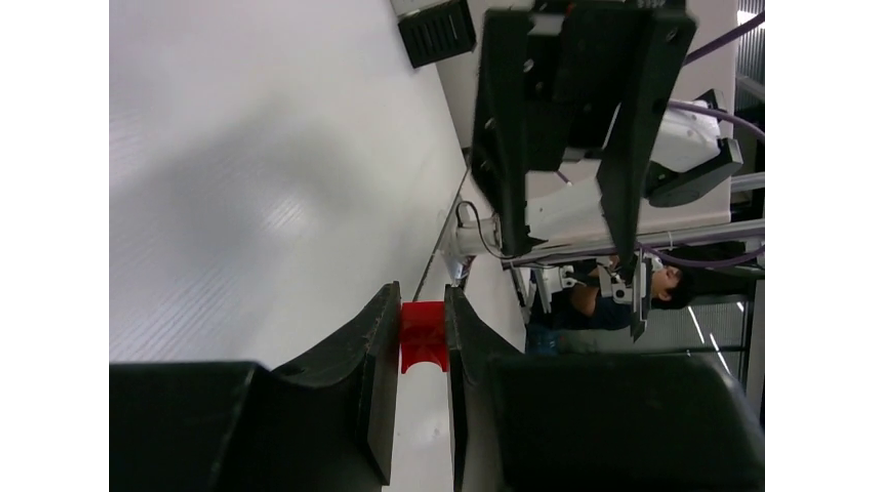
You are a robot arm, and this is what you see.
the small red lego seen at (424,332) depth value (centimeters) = 13.9
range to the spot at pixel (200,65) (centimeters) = 28.9
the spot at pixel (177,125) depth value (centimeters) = 26.5
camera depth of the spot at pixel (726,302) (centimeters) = 378.1
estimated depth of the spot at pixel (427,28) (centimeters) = 65.3
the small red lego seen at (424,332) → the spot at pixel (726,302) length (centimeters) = 457.6
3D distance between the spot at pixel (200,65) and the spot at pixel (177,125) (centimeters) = 5.6
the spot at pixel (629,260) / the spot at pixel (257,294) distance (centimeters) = 26.2
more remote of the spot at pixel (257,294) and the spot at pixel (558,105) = spot at pixel (257,294)
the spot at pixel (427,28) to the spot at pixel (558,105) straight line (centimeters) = 50.5
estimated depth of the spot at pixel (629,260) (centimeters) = 21.5
